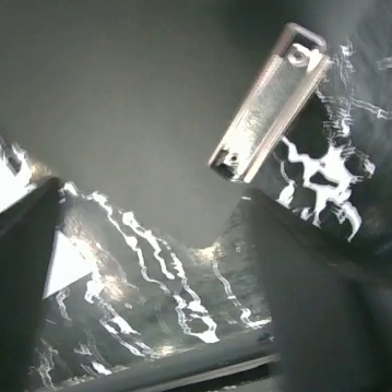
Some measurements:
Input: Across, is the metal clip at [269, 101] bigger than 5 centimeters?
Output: No.
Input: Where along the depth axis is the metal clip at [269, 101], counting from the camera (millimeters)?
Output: It's 252 millimeters away.
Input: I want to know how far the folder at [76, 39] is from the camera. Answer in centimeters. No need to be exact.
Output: Somewhere near 27 centimeters.
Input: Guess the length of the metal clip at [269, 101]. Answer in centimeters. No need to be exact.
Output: I'd put the metal clip at [269, 101] at 10 centimeters.
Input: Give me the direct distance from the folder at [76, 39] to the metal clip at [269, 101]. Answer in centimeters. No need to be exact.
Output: approx 12 centimeters
